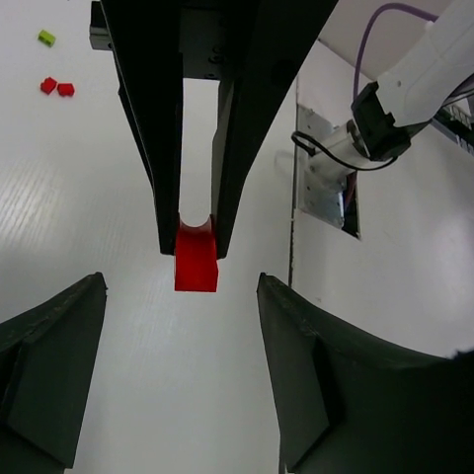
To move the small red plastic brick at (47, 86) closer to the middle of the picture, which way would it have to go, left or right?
right
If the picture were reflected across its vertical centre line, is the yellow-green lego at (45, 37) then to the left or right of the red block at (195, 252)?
right
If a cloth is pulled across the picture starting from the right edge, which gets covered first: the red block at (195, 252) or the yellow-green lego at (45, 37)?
the red block
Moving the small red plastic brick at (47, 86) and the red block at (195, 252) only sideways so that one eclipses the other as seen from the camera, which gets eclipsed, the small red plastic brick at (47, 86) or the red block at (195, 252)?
the small red plastic brick
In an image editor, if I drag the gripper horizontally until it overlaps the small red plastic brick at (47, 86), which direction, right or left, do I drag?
left
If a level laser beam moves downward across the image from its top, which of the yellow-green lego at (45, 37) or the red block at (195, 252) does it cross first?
the yellow-green lego
